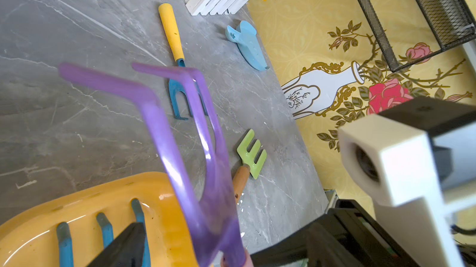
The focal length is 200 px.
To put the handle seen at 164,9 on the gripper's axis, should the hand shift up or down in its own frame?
up

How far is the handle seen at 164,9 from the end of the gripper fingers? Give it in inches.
14 in

